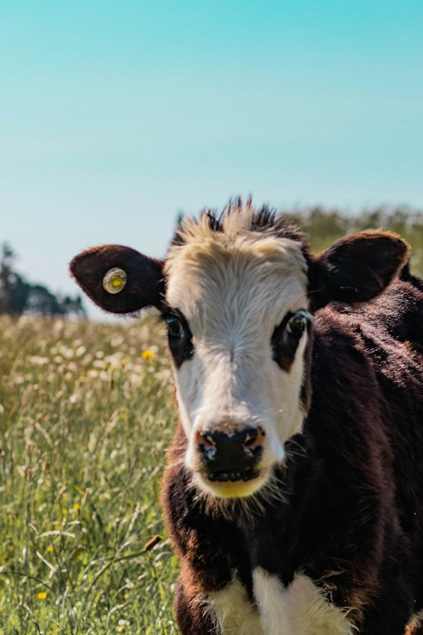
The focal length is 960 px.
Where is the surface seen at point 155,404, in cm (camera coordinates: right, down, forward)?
(-46, 72, 795)

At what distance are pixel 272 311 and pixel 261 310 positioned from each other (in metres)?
0.04

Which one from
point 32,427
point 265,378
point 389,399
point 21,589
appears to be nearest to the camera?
point 265,378

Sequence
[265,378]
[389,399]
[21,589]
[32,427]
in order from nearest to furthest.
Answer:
1. [265,378]
2. [389,399]
3. [21,589]
4. [32,427]

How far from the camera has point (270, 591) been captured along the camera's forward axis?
9.82ft

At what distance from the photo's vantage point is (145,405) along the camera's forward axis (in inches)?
306

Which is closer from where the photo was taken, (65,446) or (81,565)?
(81,565)

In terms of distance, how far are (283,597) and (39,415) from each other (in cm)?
361

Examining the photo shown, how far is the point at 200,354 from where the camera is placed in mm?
2987

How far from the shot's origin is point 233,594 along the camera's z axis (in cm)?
304

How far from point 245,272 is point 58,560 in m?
2.97

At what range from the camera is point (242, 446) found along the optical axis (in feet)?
8.74

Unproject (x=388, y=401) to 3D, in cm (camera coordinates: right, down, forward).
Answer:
(71, 34, 383)

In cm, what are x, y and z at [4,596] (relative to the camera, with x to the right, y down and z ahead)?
(-105, 141, 486)

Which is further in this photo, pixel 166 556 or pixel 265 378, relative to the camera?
pixel 166 556

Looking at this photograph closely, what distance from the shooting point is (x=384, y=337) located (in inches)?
169

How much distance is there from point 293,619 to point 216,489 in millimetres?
556

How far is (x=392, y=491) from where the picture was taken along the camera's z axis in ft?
11.1

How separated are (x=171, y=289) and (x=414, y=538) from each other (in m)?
1.41

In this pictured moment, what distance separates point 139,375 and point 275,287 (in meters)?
5.39

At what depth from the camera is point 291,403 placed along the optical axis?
9.86 feet

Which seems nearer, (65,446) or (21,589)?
(21,589)

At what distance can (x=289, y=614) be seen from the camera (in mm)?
2985
